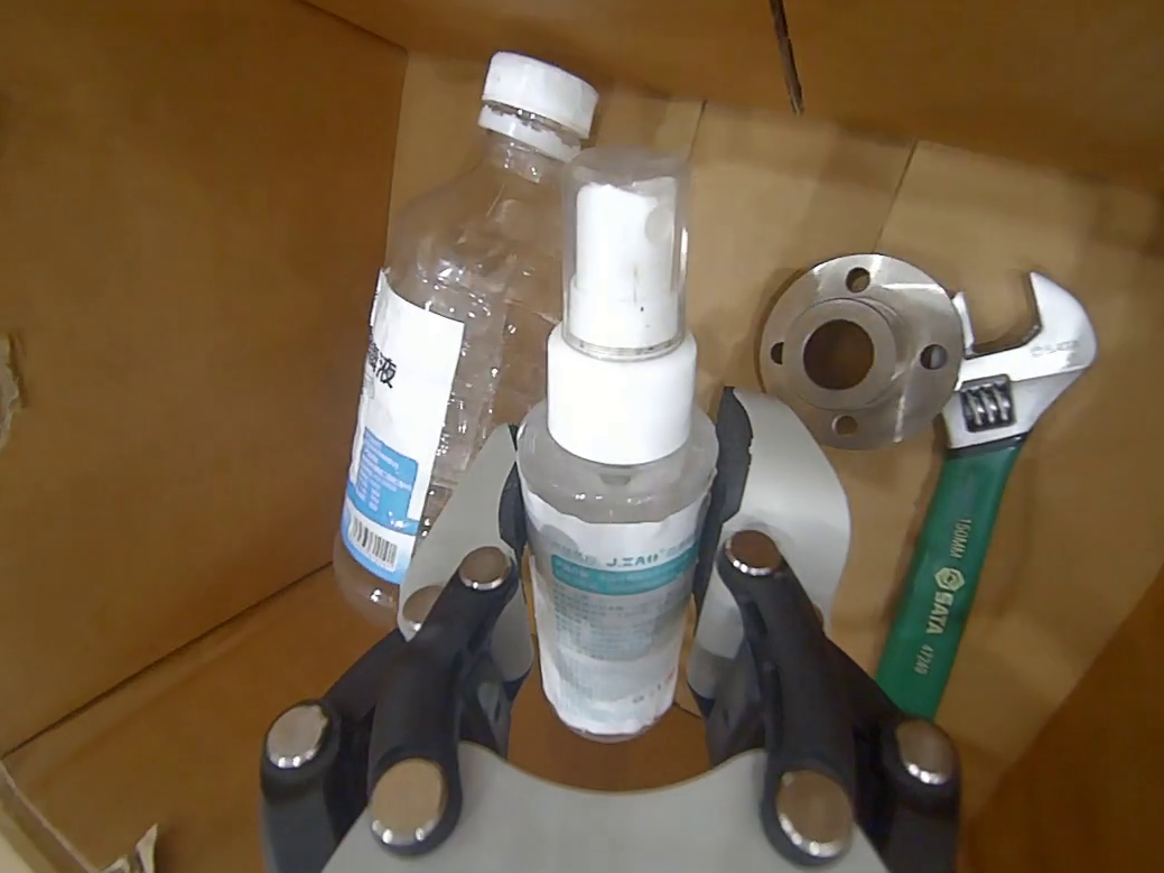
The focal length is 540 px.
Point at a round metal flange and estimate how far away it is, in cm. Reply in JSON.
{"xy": [856, 351], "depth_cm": 16.3}
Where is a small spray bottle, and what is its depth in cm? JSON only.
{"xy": [613, 495], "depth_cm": 9.5}
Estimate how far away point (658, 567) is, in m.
0.102
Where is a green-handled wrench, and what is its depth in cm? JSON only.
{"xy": [964, 517], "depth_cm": 15.9}
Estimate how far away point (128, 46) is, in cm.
11.8
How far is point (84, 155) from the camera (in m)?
0.119
